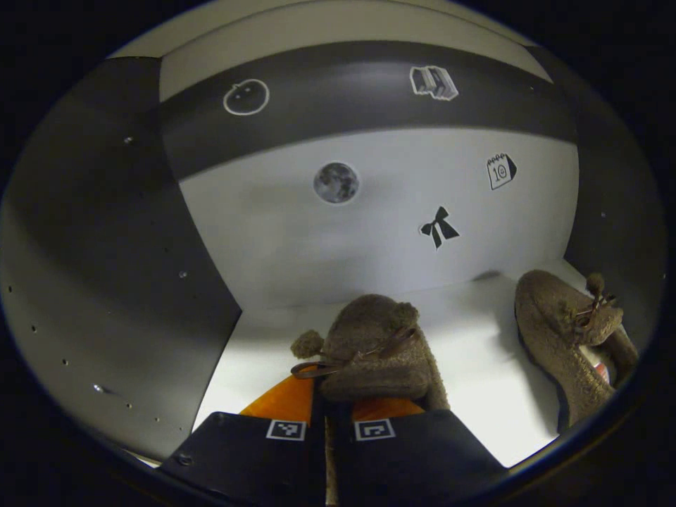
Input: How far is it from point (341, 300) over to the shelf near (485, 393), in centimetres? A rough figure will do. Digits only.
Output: 19
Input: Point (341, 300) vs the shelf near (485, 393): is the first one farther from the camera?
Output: yes
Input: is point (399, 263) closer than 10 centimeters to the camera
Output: no
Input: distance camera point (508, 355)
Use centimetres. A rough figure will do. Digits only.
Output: 14
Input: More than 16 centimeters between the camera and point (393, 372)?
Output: no
